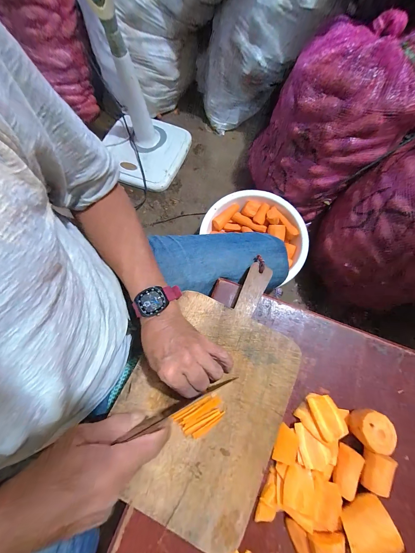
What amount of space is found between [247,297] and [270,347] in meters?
0.090

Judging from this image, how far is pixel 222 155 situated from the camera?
1007mm

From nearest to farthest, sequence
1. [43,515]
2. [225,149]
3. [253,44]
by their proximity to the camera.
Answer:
[43,515], [253,44], [225,149]

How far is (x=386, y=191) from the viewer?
0.513 m

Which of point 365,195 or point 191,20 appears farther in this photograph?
point 191,20

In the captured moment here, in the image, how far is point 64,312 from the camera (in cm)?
22.6

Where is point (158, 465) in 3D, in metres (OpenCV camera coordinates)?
(-0.065, 0.261, 0.314)

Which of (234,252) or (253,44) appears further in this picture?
(253,44)

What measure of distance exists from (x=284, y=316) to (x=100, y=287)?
0.991 ft

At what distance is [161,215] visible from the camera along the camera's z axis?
36.71 inches

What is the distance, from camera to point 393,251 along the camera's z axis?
481 millimetres

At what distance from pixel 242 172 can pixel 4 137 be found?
37.74 inches

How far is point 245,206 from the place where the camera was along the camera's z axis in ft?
2.538

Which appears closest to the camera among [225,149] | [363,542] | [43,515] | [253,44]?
[43,515]

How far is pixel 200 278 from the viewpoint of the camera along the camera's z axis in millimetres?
401

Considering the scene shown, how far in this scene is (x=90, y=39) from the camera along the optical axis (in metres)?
0.812

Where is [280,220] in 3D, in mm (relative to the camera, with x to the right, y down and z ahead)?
(256, -195, 741)

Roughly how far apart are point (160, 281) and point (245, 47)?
2.851ft

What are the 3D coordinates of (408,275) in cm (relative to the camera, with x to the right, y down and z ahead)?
(49.3, -0.1, 50.6)

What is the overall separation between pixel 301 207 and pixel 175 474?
2.555 ft

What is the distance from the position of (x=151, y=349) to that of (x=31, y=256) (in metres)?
0.180

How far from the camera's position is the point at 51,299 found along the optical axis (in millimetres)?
204
